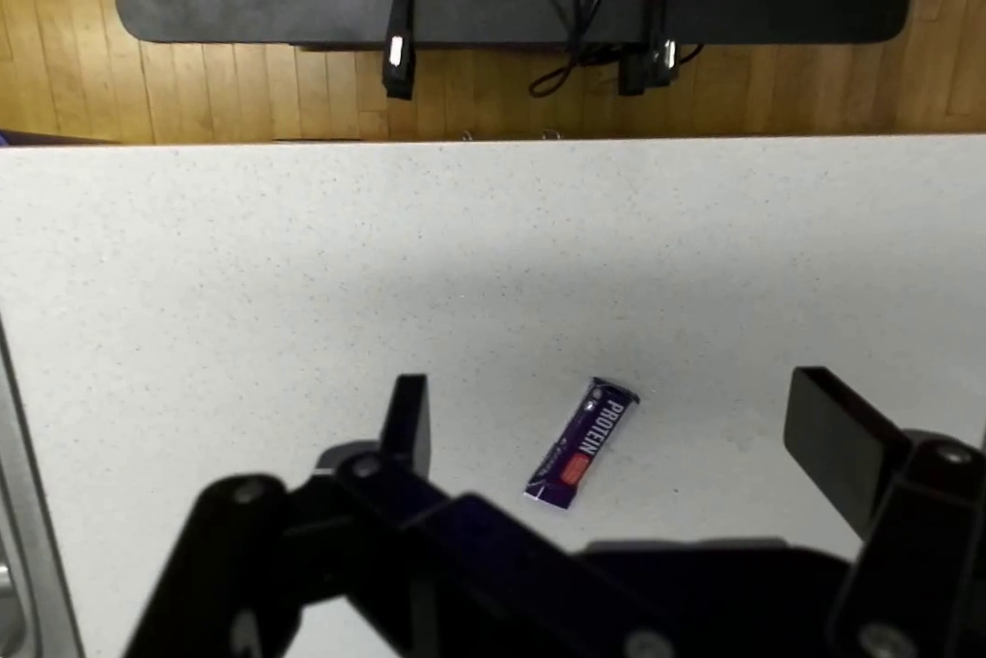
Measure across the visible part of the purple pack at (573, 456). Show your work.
Physical size ≈ 13.8 cm
Opposite edges: (545, 502), (618, 386)
Apparent size = √((618 - 545)² + (502 - 386)²) = 137 px
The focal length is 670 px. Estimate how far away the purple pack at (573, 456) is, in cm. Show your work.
Distance = focal length × physical size / apparent size = 670 × 13.8 / 137 = 67.5 cm
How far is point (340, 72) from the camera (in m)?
1.363
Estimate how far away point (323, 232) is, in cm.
56.7
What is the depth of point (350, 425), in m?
0.624
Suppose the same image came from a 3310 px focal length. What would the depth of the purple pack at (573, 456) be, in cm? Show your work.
Distance = focal length × physical size / apparent size = 3310 × 13.8 / 137 = 333.4 cm
